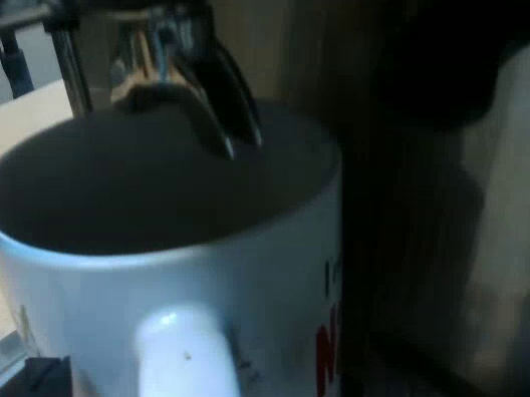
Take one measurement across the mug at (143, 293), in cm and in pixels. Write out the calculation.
Physical size ≈ 7.3 cm
Opposite edges: (6, 293), (339, 293)
Apparent size = 339 - 6 = 333 px
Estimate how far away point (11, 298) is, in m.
0.12
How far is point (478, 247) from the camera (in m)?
0.14
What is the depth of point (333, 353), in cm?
14.9
